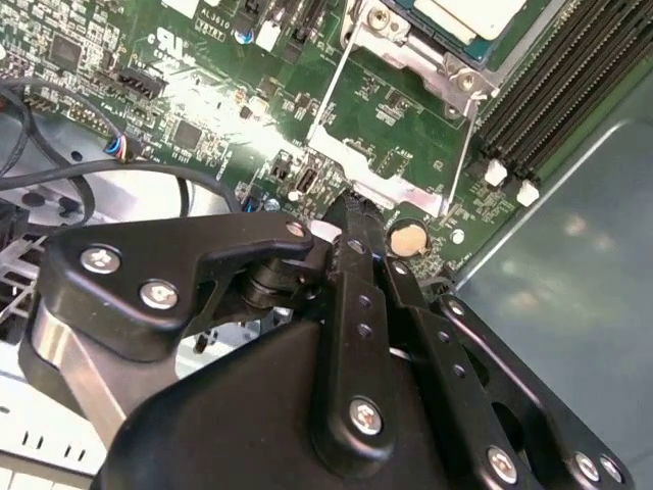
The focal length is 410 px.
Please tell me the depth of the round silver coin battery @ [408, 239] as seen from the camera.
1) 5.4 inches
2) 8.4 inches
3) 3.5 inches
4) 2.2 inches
2
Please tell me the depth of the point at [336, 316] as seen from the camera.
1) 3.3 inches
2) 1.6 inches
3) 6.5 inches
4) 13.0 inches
1
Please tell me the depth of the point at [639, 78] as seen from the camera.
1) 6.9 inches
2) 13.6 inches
1
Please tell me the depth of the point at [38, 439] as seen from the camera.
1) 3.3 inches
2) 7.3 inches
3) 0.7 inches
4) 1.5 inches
2
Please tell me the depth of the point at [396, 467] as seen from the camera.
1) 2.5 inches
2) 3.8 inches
1
